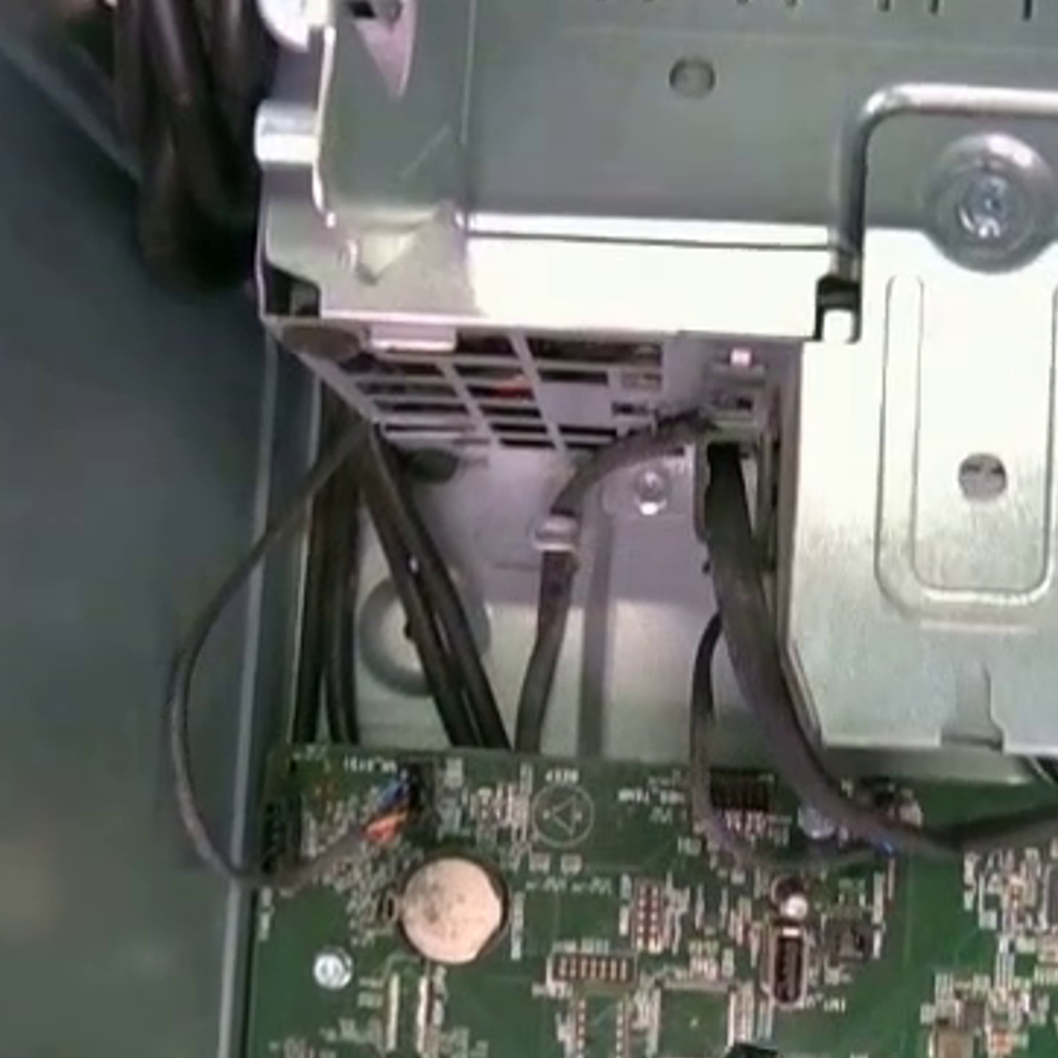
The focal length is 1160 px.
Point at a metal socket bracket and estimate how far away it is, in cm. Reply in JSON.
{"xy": [980, 436], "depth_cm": 15.2}
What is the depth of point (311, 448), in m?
0.24
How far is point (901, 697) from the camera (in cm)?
15.1
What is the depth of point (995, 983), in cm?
23.0
